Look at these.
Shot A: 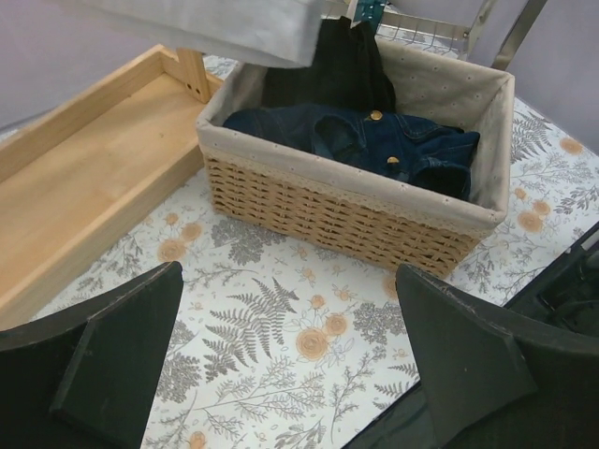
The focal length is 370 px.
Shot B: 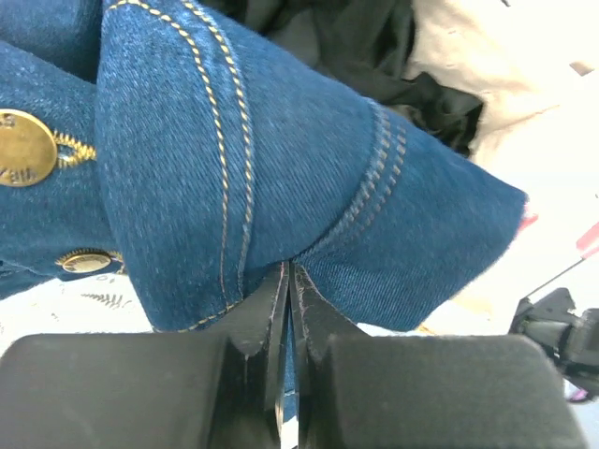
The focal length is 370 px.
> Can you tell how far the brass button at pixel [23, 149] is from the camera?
Somewhere near 88 mm.
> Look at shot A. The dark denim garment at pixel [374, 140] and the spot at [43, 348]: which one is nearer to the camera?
The closer one is the spot at [43, 348].
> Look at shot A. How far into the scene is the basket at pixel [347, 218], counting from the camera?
463 mm, roughly.
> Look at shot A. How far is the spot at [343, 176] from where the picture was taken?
Approximately 390 mm.
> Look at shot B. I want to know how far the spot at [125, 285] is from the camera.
Close to 350 mm.
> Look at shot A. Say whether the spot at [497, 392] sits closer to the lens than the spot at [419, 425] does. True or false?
true
